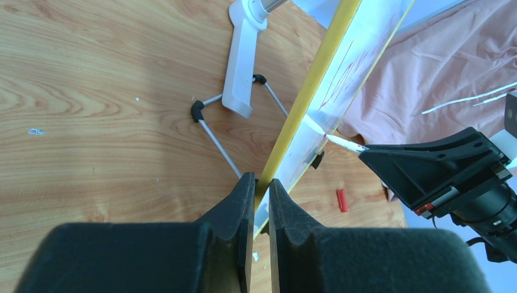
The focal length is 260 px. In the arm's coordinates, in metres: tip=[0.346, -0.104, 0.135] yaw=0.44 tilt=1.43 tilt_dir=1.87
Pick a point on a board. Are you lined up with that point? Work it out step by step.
Board: pixel (314, 104)
Where the gripper would land if lowered straight down: (159, 217)
Gap right in the image ≈ -0.015 m, ignoring height (the point only appears right of the landing spot because of the viewpoint)
Gap up in the image ≈ 0.020 m
Image right, in the arm's axes = (cos(yaw), sin(yaw)) = (cos(0.44), sin(0.44)) = (0.905, 0.426)
Image up, in the arm's axes = (-sin(yaw), cos(yaw)) = (-0.426, 0.905)
Move = gap right × image right + gap up × image up = -0.015 × (0.905, 0.426) + 0.020 × (-0.426, 0.905) = (-0.022, 0.012) m
New position = tip + move = (0.346, -0.104) + (-0.022, 0.012) = (0.324, -0.092) m
Length of the move = √((-0.022)² + 0.012²) = 0.025 m
Lined up (within 0.02 m)? 0.025 ≥ 0.02, so no
